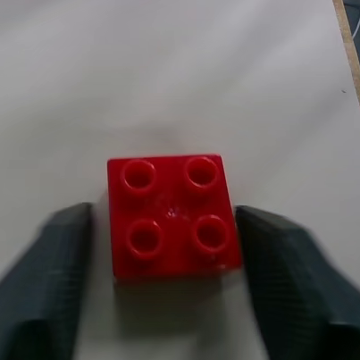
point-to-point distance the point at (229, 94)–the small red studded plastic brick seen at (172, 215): 2.5 inches.
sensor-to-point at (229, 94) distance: 5.4 inches.
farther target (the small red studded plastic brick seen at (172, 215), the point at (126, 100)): The point at (126, 100).
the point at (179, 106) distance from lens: 5.2 inches.
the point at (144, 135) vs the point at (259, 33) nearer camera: The point at (144, 135).
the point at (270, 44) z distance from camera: 6.0 inches.
